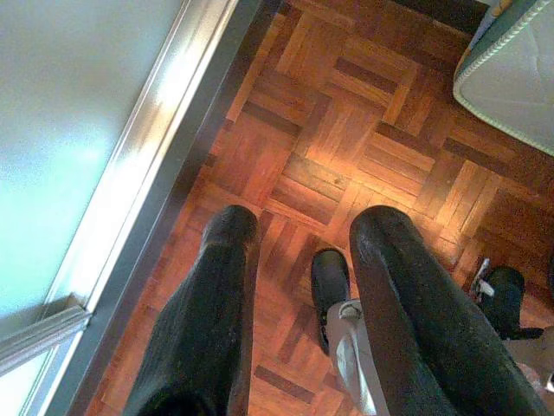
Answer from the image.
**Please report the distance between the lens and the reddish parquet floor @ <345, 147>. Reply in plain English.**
It's roughly 65.3 cm from the lens.

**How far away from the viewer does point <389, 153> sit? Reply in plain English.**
Maybe 64.6 cm.

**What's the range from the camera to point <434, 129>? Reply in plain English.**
Around 63.8 cm.

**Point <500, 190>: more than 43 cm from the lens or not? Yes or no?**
Yes

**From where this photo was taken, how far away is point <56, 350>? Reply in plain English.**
Maybe 60.1 cm.

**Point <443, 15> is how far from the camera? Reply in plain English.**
About 62.5 cm.

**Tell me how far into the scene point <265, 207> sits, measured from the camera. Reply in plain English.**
Point <265, 207> sits about 66.8 cm away.

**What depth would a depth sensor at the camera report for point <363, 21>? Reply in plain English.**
It's 64.4 cm away.

